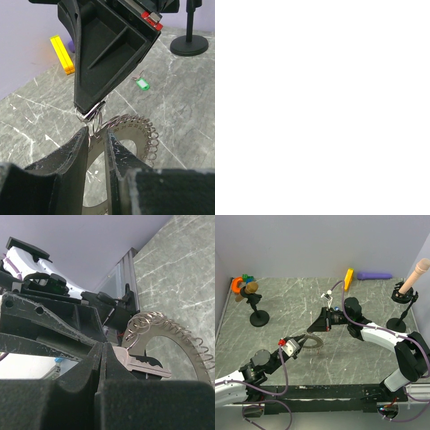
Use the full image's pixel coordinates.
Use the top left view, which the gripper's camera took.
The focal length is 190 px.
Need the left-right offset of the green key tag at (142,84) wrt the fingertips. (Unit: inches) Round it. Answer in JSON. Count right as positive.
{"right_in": 4}
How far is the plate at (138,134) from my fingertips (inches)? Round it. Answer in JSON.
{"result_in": 3}
